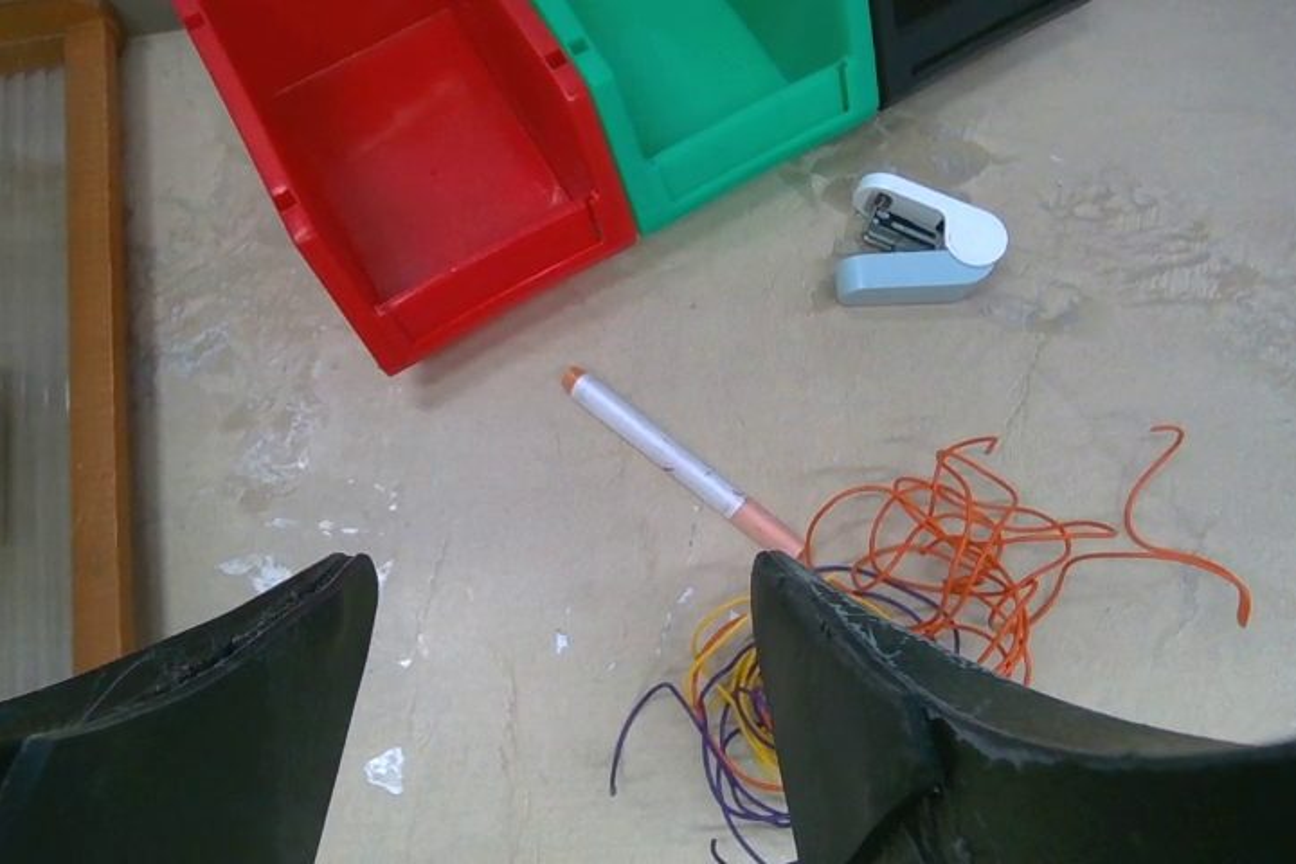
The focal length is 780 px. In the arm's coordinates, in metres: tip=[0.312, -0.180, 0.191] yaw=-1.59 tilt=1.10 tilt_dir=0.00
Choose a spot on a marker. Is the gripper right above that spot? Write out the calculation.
Marker: at (585, 387)
Going straight down, the gripper lands at: (590, 615)
Offset right in the picture ≈ -0.002 m
Offset up in the picture ≈ 0.095 m
Picture right, in the arm's axes = (cos(yaw), sin(yaw)) = (cos(-1.59), sin(-1.59)) = (-0.019, -1.000)
Picture up, in the arm's axes = (-sin(yaw), cos(yaw)) = (1.000, -0.019)
Move = offset right × picture right + offset up × picture up = -0.002 × (-0.019, -1.000) + 0.095 × (1.000, -0.019) = (0.095, 0.000) m
Target = tip + move = (0.312, -0.180) + (0.095, 0.000) = (0.407, -0.180) m
Distance to move = √(0.095² + 0.000²) = 0.095 m
Lined up (within 0.02 m)? 0.095 ≥ 0.02, so no
